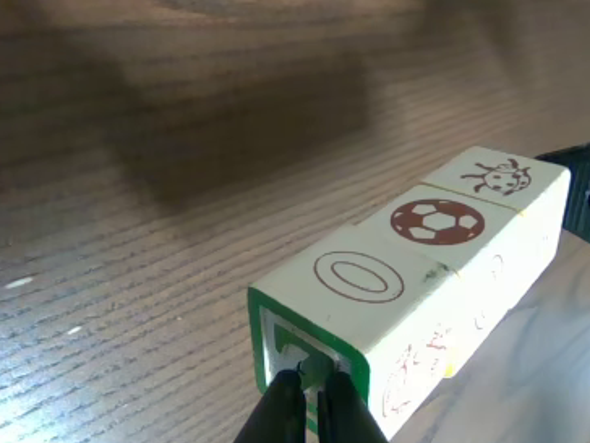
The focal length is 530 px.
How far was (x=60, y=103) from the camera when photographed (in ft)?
0.387

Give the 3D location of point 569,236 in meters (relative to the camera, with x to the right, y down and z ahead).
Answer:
(0.184, 0.010, 0.345)

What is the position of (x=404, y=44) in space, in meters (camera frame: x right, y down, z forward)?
(0.042, -0.067, 0.197)

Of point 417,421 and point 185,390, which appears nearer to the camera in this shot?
point 185,390

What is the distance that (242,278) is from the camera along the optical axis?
161 millimetres

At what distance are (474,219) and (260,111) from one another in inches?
2.82

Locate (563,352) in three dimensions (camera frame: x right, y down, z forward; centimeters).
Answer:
(19.2, 9.4, 36.9)

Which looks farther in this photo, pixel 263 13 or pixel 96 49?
pixel 263 13

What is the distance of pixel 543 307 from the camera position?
13.00 inches

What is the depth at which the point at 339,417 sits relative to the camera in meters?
0.074

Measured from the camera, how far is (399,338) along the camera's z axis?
0.091 metres

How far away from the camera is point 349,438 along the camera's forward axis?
0.068m

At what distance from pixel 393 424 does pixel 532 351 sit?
0.269m

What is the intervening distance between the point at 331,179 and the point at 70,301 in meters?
0.091

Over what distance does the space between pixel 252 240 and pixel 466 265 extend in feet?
0.244

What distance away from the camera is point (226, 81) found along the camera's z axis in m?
0.146

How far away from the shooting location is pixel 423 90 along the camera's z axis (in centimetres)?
21.0

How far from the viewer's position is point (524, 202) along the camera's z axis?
0.123 m

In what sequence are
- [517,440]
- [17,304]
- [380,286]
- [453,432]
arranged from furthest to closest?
[517,440], [453,432], [17,304], [380,286]

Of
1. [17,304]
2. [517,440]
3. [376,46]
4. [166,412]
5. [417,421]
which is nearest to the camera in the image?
[17,304]

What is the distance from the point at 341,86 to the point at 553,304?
0.817ft

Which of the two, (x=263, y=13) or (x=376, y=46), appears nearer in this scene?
(x=263, y=13)

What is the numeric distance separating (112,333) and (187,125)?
5.6 centimetres
